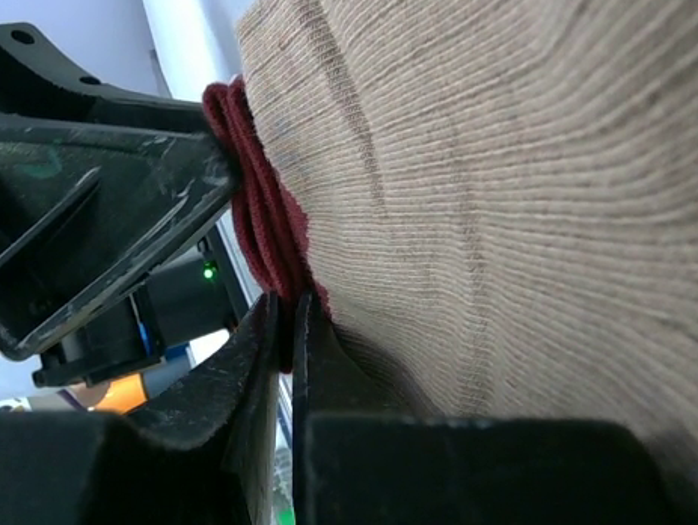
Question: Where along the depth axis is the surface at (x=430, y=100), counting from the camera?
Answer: Approx. 0.081 m

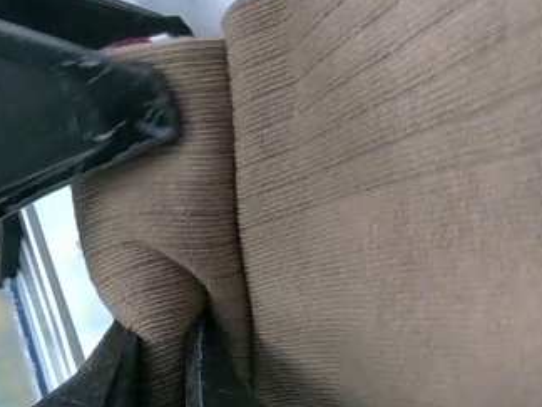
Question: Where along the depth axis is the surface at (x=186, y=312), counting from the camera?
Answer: Approx. 0.129 m

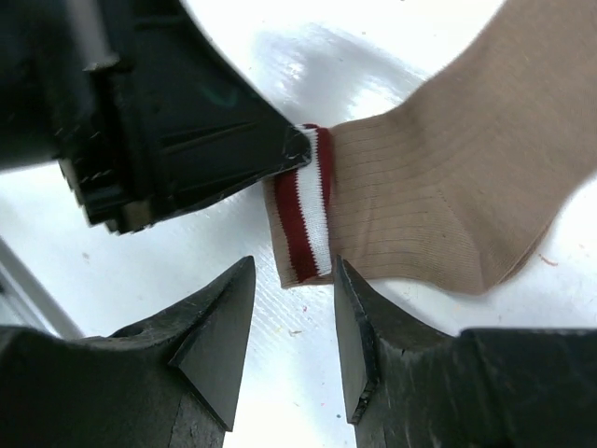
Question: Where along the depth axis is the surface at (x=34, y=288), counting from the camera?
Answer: Approx. 0.272 m

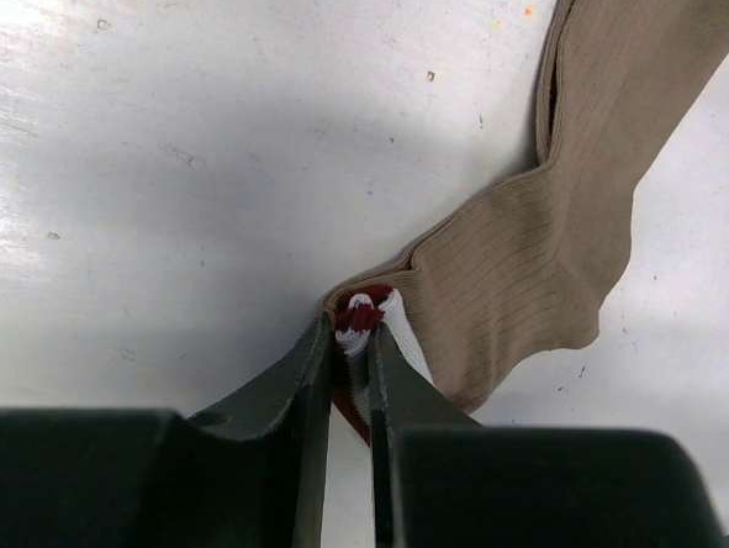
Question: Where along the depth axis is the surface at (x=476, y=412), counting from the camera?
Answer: Approx. 0.211 m

